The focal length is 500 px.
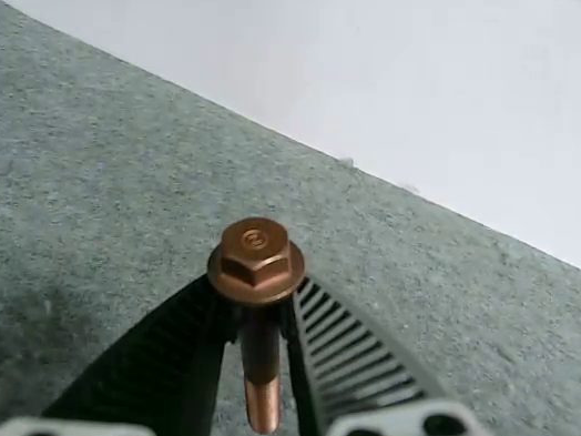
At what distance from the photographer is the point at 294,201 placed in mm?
387

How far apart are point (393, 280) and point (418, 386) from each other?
0.879 feet

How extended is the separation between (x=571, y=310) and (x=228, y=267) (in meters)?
0.379

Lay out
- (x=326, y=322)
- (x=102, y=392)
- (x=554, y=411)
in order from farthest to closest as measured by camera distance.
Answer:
(x=554, y=411)
(x=326, y=322)
(x=102, y=392)

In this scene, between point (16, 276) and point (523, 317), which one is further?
point (523, 317)

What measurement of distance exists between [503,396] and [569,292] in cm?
17.0

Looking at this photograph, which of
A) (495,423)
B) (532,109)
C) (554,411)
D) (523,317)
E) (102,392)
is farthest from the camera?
(532,109)

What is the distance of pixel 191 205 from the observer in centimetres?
33.7

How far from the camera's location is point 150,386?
0.297 ft

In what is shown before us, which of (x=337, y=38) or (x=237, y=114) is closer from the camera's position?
(x=337, y=38)

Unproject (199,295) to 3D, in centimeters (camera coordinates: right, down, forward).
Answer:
(-2.2, 1.9, 12.1)

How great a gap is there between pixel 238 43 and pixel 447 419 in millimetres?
412

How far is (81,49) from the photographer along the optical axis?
46.1 cm

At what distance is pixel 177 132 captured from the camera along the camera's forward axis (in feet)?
1.331

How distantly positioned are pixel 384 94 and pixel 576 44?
14.4 cm

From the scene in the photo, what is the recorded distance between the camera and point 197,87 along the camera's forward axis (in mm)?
468

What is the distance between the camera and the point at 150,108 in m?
0.420

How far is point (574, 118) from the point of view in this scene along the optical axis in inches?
16.01

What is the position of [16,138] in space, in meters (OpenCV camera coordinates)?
(-0.183, -0.053, 0.327)

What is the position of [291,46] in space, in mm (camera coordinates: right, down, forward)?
(0, -149, 431)

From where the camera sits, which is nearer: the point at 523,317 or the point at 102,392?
the point at 102,392

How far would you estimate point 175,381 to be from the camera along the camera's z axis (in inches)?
3.64

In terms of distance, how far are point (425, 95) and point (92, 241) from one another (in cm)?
29.2
